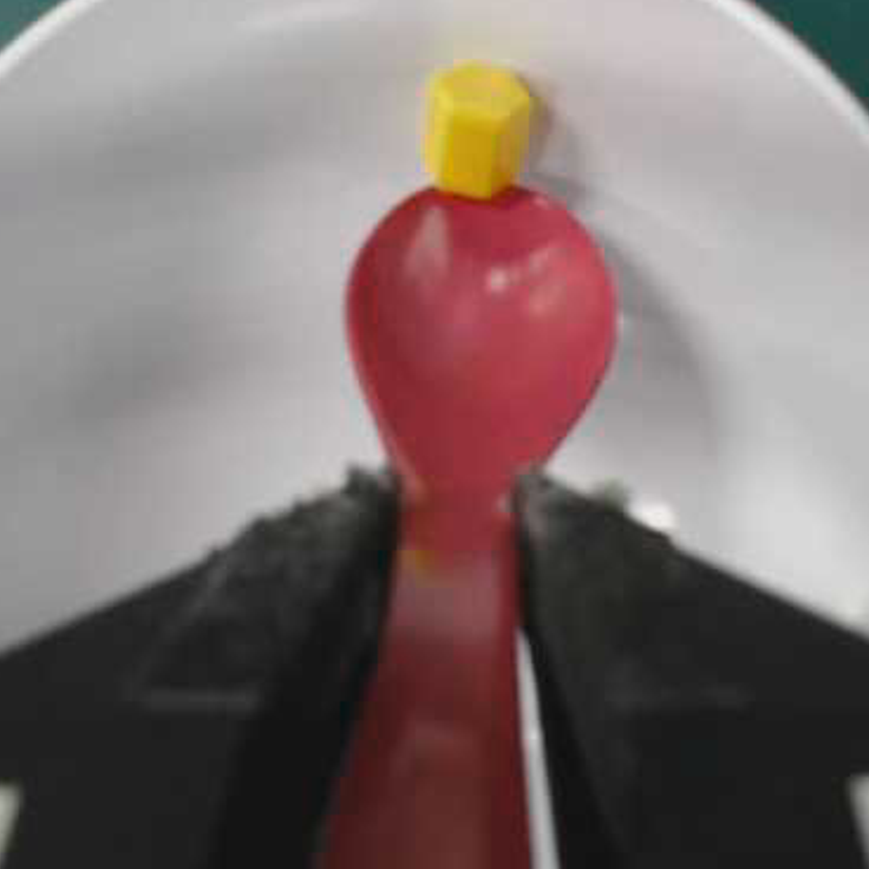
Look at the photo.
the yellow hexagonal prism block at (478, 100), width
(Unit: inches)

0.6 inches

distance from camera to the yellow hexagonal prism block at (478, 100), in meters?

0.207 meters

